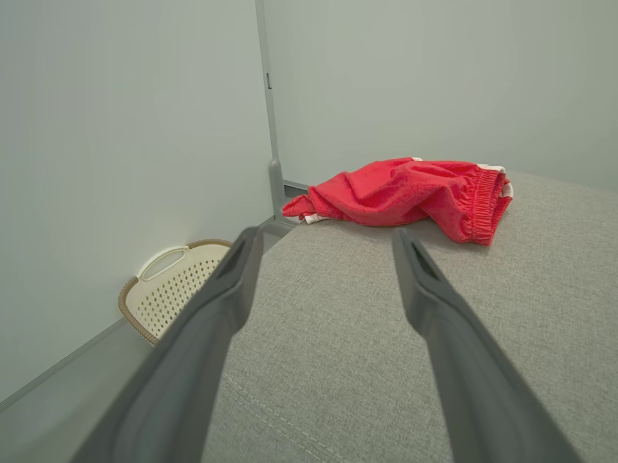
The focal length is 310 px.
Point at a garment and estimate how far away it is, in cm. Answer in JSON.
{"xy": [402, 190], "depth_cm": 30.6}
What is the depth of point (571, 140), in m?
0.676
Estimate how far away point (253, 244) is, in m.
0.095
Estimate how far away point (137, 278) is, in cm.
60.4
